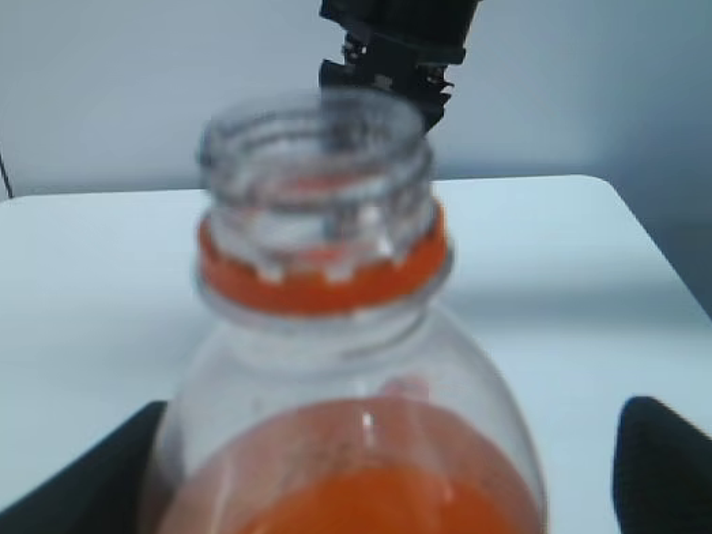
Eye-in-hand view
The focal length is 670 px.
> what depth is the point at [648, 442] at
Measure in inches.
Approximately 4.0 in
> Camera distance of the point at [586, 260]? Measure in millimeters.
Approximately 493 mm
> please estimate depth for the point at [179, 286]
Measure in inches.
Approximately 19.1 in
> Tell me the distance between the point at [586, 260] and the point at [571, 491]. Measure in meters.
Approximately 0.226 m
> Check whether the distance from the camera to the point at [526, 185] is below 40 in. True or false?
True
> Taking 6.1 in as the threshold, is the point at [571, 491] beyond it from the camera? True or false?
True
